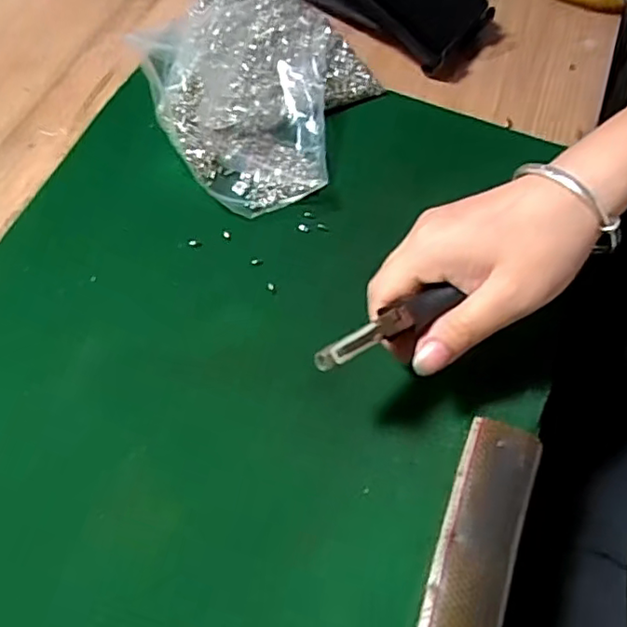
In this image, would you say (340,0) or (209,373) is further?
(340,0)

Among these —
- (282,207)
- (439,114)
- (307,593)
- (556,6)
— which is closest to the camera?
(307,593)

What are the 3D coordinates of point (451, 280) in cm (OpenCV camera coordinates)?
(6.1, -1.5, 28.3)

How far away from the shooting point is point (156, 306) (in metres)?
0.338

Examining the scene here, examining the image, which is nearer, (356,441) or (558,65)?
(356,441)

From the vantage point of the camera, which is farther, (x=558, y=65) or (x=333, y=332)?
(x=558, y=65)

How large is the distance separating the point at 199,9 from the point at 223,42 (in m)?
0.031

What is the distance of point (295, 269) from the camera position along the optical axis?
1.169ft

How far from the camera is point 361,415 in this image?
1.068ft

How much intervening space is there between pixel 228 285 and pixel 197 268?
0.021 metres

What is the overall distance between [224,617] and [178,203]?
0.712ft

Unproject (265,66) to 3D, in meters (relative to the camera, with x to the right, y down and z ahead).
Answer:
(-0.032, -0.162, 0.390)

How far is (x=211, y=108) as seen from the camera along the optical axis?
0.383 meters

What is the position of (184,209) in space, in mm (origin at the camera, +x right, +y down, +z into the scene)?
(-77, -62, 357)

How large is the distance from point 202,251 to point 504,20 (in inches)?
11.72

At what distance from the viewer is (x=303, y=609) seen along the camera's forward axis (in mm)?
288

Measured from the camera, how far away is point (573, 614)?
0.368m

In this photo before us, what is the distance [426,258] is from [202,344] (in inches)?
5.08

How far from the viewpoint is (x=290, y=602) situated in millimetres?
290

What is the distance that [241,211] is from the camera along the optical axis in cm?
36.4

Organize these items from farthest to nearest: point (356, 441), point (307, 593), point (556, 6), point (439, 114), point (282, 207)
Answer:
point (556, 6)
point (439, 114)
point (282, 207)
point (356, 441)
point (307, 593)

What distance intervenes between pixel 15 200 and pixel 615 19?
464mm

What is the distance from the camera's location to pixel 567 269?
27.5 cm
